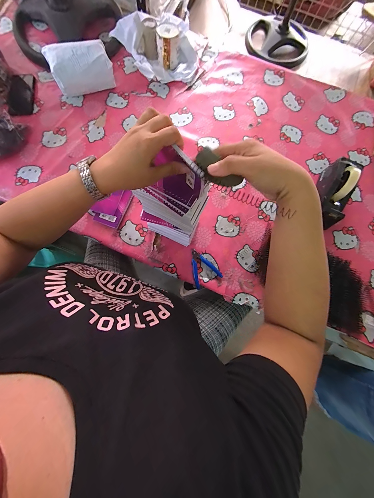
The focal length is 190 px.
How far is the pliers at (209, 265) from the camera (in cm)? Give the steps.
Edges: (197, 252), (197, 290)
Physical span across the view ≈ 11.5 cm
Apparent span = 290 - 252 = 38 px
Depth = focal length · physical span / apparent span = 190 · 11.5 / 38 = 57.5 cm
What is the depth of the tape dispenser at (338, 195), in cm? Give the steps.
Edges: (352, 160), (323, 229)
Physical span across the view ≈ 22.8 cm
Apparent span = √((352 - 323)² + (229 - 160)²) = 75 px
Depth = focal length · physical span / apparent span = 190 · 22.8 / 75 = 57.8 cm
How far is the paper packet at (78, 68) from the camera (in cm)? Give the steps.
Edges: (50, 72), (111, 60)
Physical span across the view ≈ 20.9 cm
Apparent span = √((111 - 50)² + (72 - 60)²) = 62 px
Depth = focal length · physical span / apparent span = 190 · 20.9 / 62 = 64.0 cm
